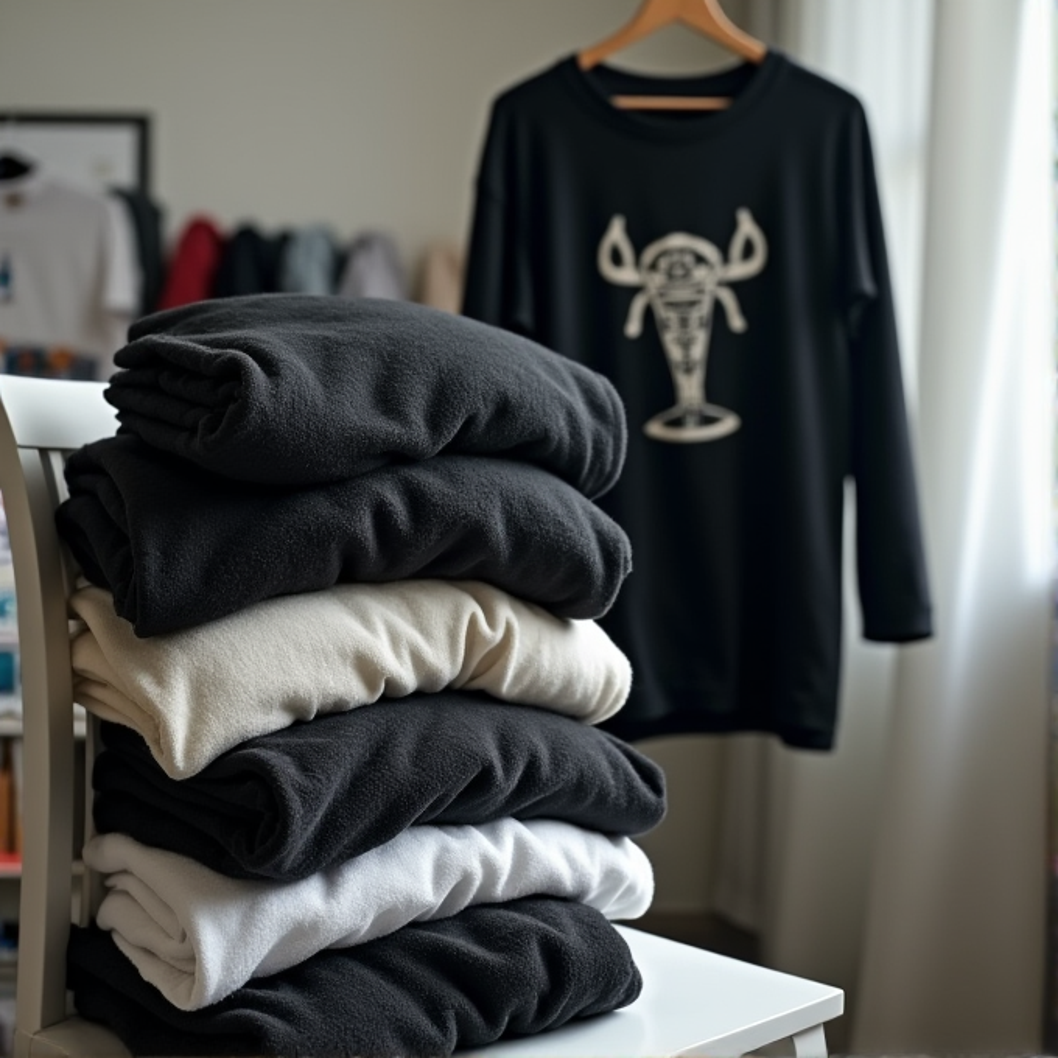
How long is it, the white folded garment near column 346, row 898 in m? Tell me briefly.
close to 0.41 meters
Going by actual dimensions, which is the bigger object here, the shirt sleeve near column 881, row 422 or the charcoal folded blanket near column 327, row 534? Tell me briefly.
In real life, the shirt sleeve.
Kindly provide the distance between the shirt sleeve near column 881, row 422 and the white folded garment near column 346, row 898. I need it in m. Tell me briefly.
It comes to 1.16 meters.
